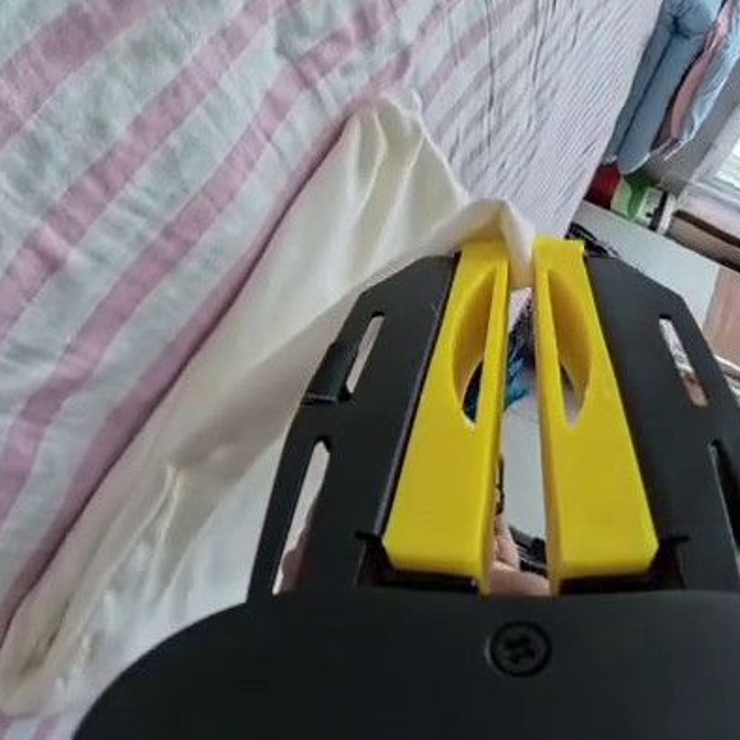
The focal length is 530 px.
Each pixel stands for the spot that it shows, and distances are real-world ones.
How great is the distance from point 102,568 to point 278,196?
0.153 metres

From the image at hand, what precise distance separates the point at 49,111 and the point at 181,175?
5.1cm

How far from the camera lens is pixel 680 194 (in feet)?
6.554

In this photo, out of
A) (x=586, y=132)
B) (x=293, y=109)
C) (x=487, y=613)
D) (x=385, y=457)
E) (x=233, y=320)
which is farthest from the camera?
(x=586, y=132)

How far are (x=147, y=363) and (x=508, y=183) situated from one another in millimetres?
427

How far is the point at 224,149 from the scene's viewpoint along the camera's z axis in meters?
0.159

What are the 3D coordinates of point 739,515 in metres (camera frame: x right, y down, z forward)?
(0.050, 0.024, 0.062)

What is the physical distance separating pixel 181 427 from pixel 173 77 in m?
0.119

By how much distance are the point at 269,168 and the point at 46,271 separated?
89 millimetres

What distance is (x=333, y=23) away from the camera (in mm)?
165

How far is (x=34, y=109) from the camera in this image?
0.328 ft

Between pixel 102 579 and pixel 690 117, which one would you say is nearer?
pixel 102 579

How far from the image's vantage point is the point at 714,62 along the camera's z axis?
2.969 ft

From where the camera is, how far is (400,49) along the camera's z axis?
20.7cm

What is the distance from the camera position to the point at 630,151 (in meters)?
1.306

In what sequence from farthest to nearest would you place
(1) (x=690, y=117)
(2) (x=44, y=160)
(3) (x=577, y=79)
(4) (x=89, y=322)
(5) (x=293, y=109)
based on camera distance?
(1) (x=690, y=117)
(3) (x=577, y=79)
(5) (x=293, y=109)
(4) (x=89, y=322)
(2) (x=44, y=160)

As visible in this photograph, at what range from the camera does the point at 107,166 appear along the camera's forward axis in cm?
12.7

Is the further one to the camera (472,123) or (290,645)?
(472,123)

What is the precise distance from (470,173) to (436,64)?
0.142 meters

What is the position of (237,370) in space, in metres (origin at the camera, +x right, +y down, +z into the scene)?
(-0.050, 0.002, 0.203)

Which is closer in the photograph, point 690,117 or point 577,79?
point 577,79

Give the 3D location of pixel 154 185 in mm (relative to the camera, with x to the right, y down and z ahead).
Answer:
(-65, -50, 144)

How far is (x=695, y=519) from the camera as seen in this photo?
62mm
